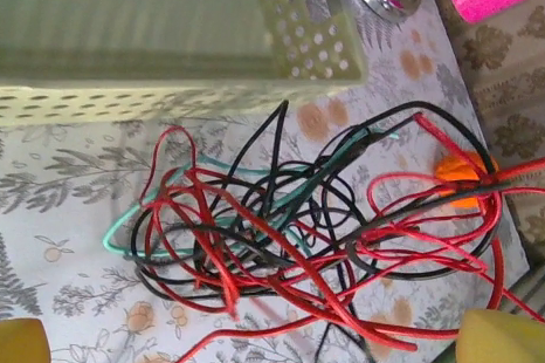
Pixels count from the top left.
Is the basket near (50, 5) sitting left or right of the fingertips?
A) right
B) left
B)
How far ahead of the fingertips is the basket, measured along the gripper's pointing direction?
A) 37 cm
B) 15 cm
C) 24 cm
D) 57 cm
C)
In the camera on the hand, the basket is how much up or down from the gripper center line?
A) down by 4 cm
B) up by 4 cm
B)
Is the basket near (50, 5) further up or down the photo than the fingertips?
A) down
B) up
B)
